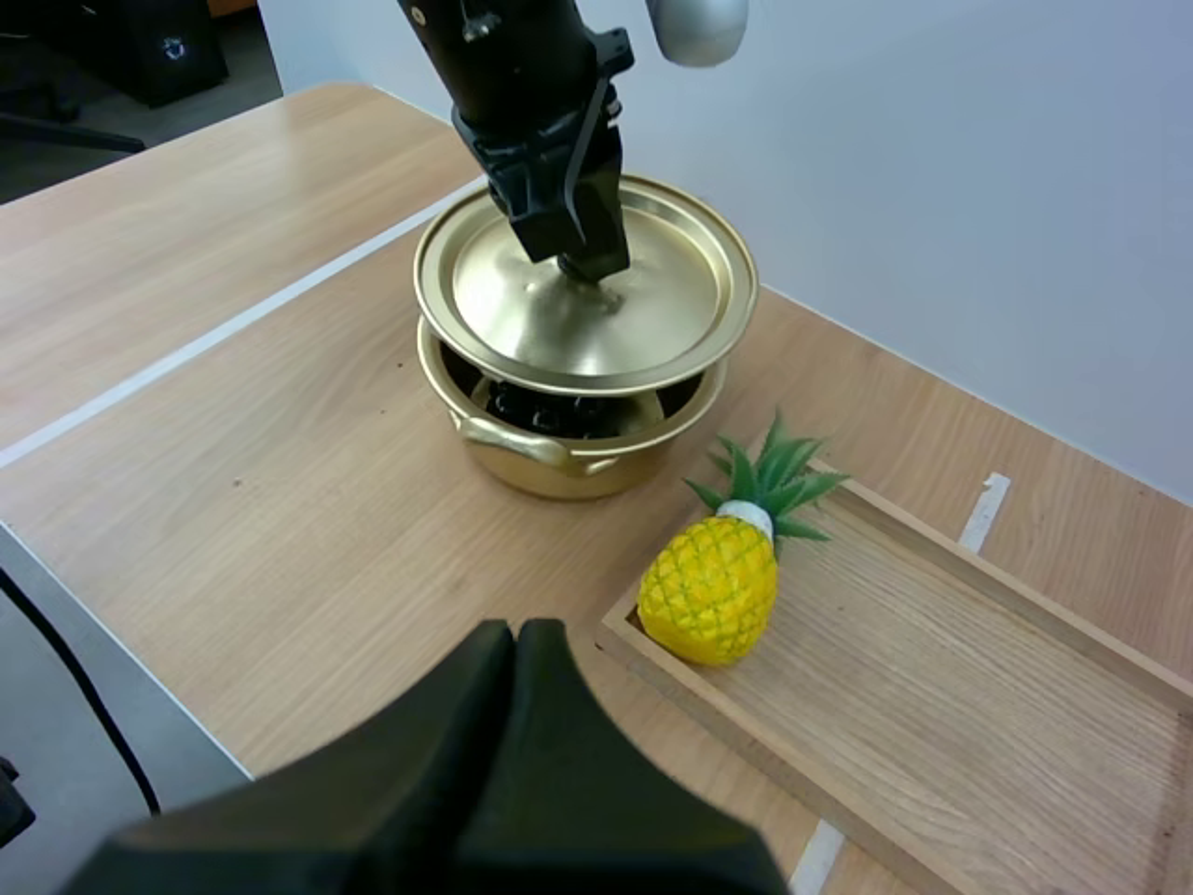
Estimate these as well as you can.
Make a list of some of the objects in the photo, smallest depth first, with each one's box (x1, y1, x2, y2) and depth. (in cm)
yellow toy pineapple: [638, 416, 848, 666]; 30.5 cm
wooden tray: [598, 483, 1193, 895]; 34.0 cm
gold metal pot: [418, 319, 727, 500]; 36.3 cm

